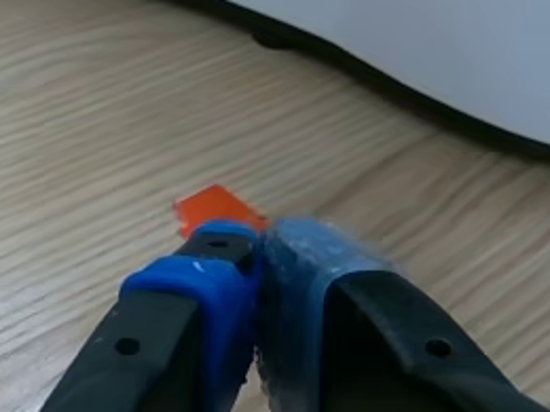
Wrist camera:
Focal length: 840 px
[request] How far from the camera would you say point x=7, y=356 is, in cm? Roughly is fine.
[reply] 16cm.
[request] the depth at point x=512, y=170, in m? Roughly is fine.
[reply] 0.23m.
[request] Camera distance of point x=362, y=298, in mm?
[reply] 101mm.
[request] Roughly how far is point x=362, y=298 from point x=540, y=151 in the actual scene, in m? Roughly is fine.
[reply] 0.15m.
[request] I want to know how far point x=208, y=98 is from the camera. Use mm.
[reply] 232mm.
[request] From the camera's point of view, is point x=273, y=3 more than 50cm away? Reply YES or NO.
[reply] NO.
